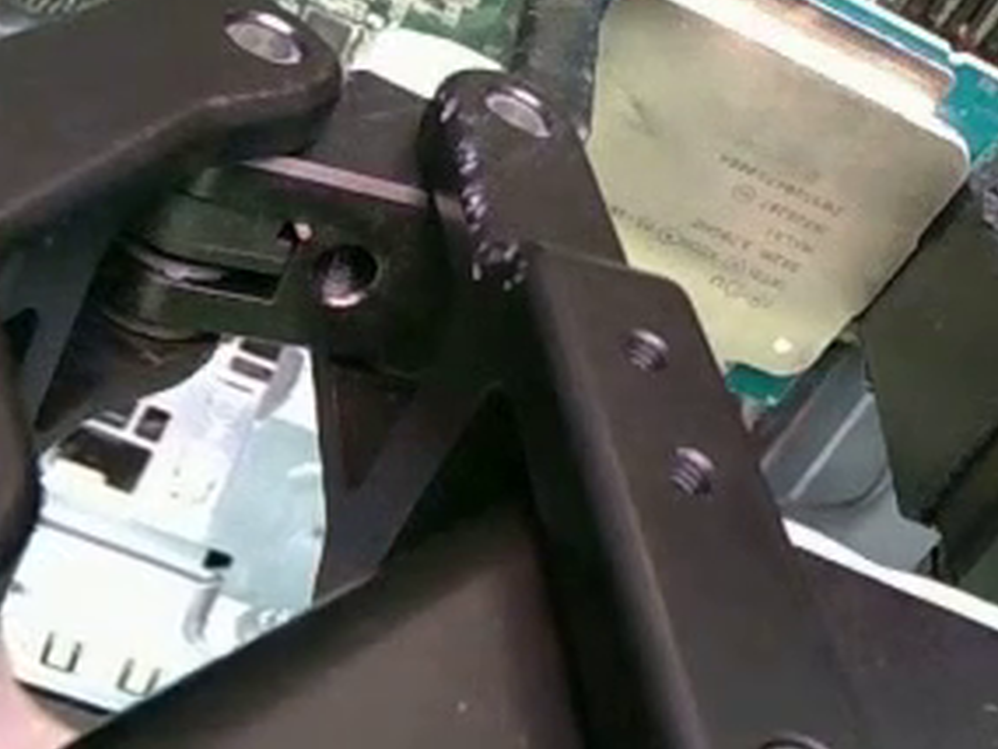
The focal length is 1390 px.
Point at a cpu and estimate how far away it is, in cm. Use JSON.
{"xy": [772, 176], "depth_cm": 14.6}
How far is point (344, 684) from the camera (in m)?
0.065
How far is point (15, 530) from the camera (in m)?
0.062
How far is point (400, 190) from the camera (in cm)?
10.6
